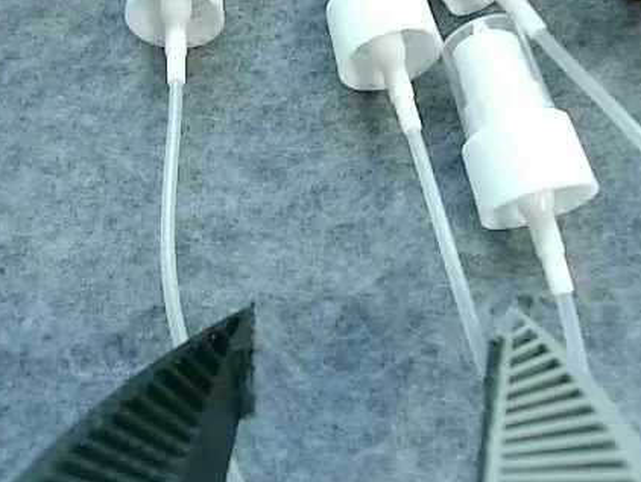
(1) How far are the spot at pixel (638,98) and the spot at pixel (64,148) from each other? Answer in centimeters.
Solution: 13.5 centimeters
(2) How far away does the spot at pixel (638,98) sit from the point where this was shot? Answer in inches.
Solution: 6.3 inches
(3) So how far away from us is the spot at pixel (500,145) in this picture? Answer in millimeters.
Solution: 141 millimeters
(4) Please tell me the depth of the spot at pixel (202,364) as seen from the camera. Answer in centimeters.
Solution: 11.0 centimeters
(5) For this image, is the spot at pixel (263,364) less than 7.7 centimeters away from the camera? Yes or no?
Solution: No
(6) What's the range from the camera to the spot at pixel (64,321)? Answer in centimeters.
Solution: 15.4 centimeters
